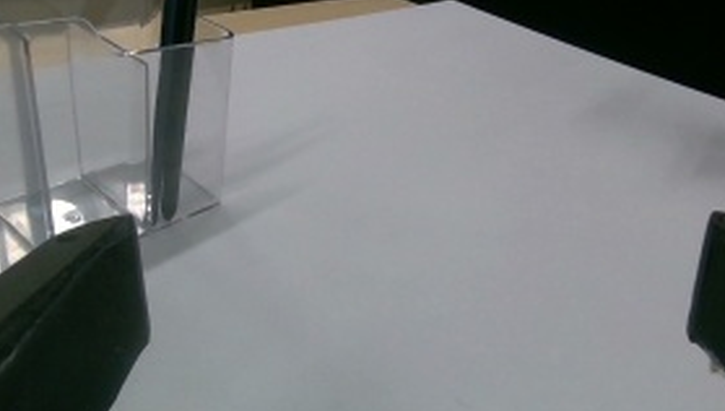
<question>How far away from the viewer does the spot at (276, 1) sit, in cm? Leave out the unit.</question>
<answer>151.5</answer>
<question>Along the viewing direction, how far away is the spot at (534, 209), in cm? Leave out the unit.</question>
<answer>33.4</answer>
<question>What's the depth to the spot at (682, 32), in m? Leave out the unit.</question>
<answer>1.024</answer>
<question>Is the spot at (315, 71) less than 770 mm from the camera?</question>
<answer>Yes.</answer>
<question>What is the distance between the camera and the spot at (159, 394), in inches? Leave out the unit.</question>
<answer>7.4</answer>
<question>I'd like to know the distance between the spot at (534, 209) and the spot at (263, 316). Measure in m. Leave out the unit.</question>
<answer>0.182</answer>
